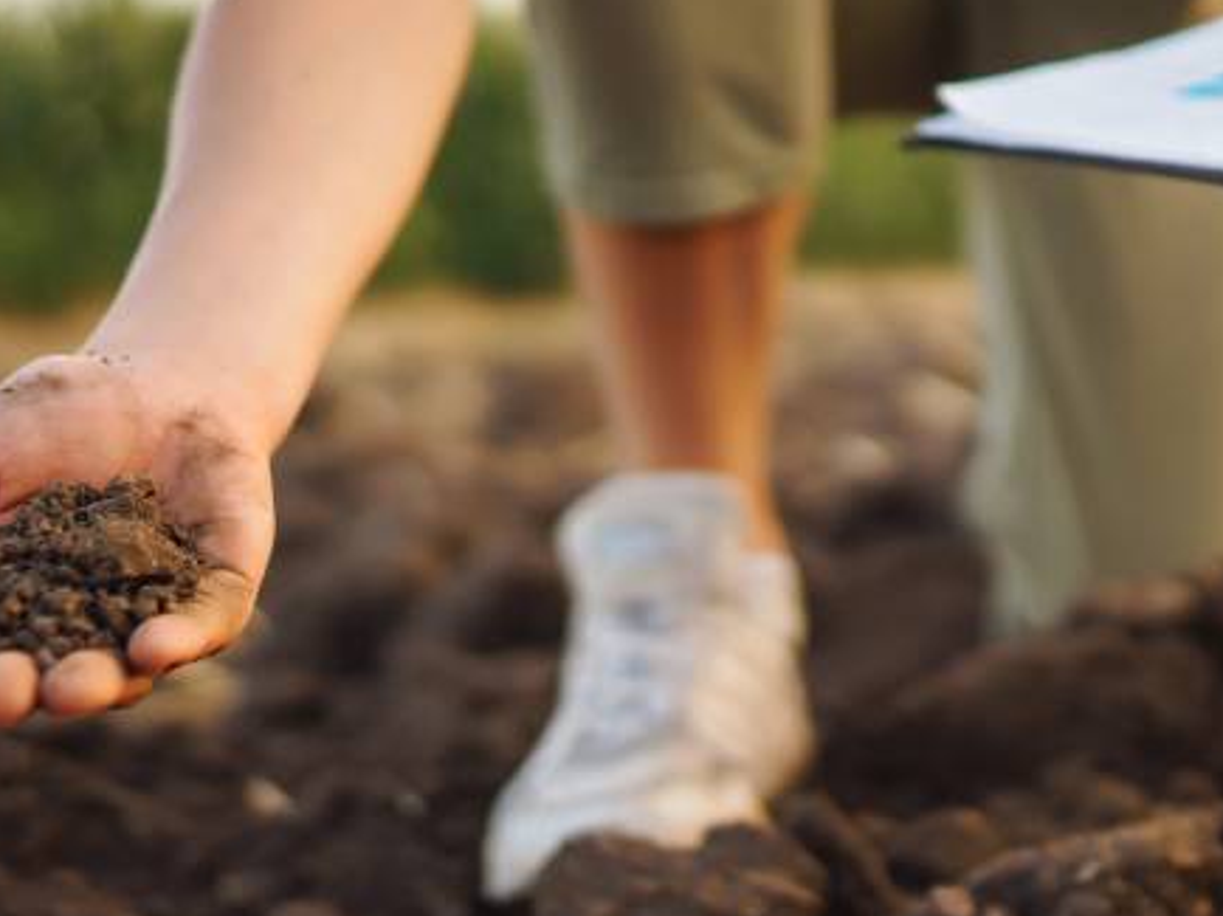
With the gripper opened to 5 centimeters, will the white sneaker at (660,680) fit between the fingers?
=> no
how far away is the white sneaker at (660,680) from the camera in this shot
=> 1239 millimeters
